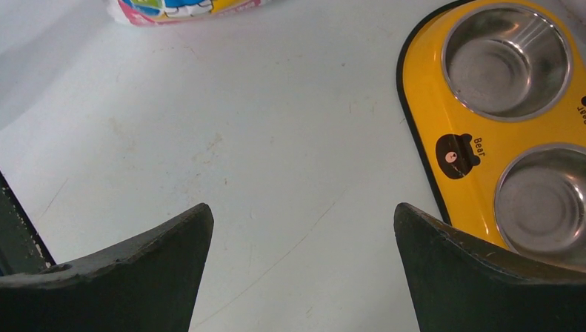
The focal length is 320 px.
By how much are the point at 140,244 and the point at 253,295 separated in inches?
12.60

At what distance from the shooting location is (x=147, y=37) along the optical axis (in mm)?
449

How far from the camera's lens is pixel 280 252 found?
39.0cm

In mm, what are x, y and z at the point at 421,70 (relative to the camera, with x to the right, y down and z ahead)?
(152, -114, 373)

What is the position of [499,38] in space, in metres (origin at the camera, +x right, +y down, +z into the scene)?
(0.253, -0.155, 0.380)

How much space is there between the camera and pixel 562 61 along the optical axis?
34.2cm

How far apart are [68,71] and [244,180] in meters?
0.299

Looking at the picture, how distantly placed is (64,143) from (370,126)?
410mm

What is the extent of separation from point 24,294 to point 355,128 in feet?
1.232

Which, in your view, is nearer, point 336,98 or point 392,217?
point 392,217

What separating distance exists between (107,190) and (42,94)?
0.172 meters

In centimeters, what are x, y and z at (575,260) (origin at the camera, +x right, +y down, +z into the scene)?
(30.8, 10.3, 33.3)

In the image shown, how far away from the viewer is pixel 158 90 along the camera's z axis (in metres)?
0.436

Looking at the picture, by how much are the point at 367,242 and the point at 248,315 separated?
0.168 meters

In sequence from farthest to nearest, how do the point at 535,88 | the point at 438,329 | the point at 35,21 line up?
the point at 35,21 → the point at 535,88 → the point at 438,329

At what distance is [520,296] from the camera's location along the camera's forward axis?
6.0 cm

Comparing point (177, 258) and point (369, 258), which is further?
point (369, 258)

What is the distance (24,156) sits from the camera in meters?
0.444

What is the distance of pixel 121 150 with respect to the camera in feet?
1.412

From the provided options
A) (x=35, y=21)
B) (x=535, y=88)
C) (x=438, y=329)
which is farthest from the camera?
(x=35, y=21)

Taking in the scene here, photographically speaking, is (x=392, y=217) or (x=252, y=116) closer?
(x=392, y=217)

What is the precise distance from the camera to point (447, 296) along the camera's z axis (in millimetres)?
92

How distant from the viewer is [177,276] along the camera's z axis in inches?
4.33
